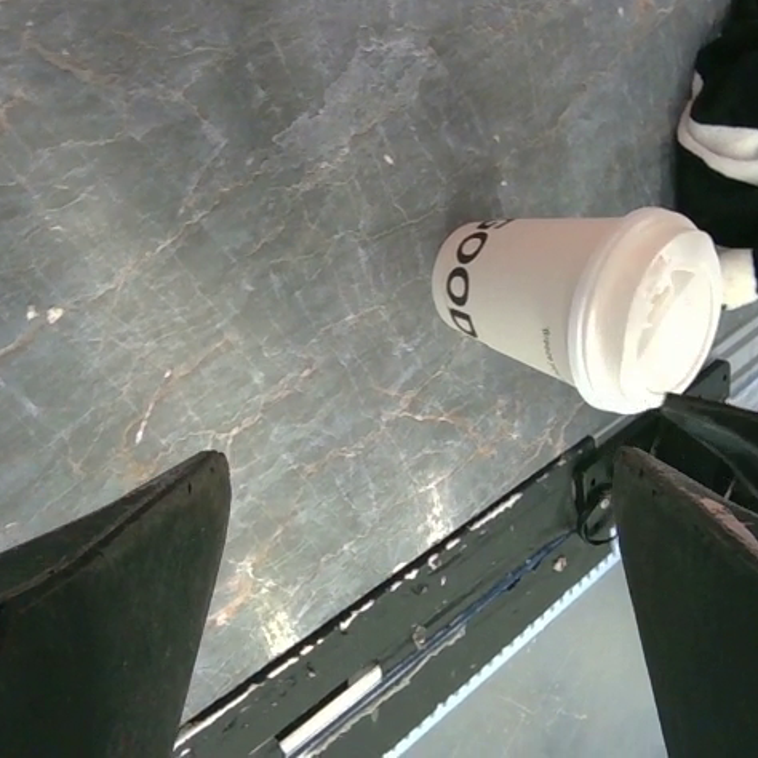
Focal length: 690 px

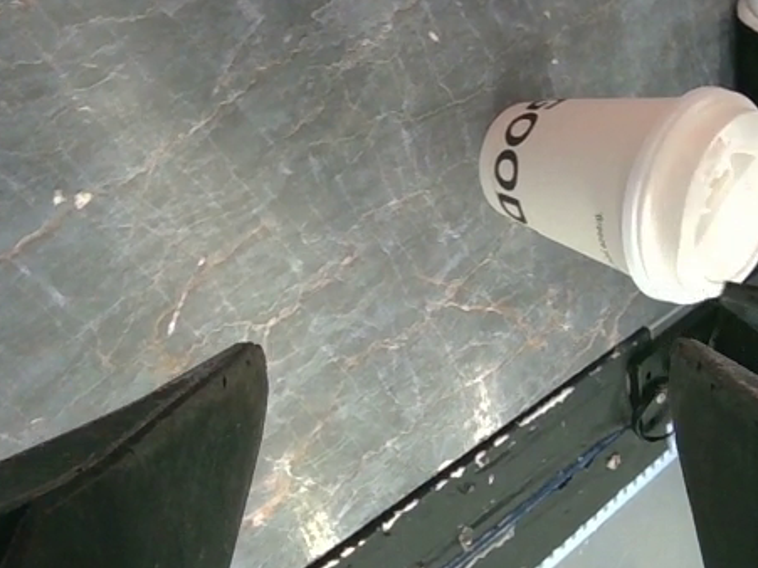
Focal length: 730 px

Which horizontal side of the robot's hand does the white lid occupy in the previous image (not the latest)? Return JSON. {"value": "right"}
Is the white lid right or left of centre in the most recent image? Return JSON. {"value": "right"}
